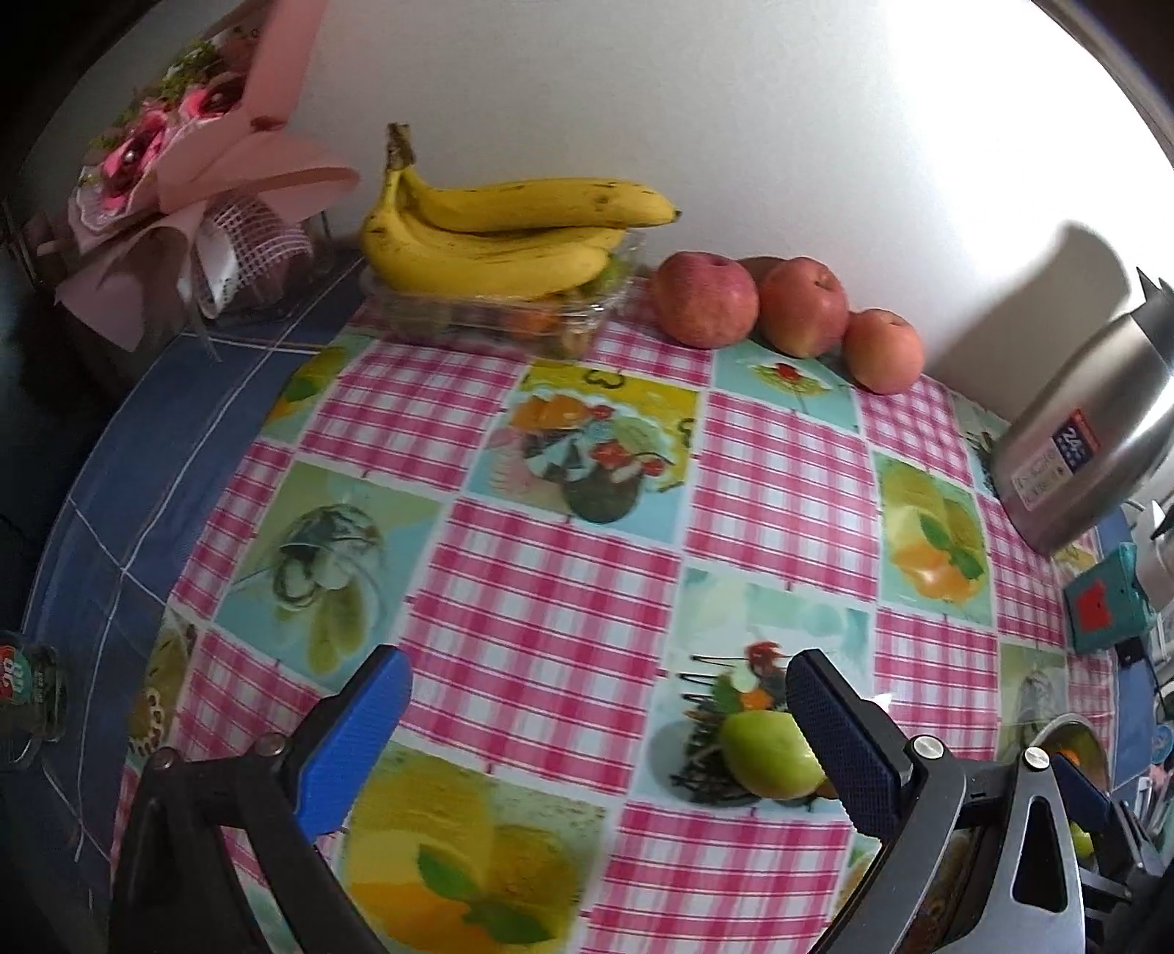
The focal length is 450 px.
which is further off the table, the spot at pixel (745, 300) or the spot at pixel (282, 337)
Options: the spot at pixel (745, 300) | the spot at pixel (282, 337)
the spot at pixel (745, 300)
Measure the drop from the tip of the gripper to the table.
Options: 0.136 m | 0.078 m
0.078 m
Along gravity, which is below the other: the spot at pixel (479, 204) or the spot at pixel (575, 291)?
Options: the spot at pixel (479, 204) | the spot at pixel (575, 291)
the spot at pixel (575, 291)
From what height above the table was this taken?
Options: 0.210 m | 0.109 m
0.210 m
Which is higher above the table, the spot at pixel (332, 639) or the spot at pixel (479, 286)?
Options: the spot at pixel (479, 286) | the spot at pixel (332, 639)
the spot at pixel (479, 286)
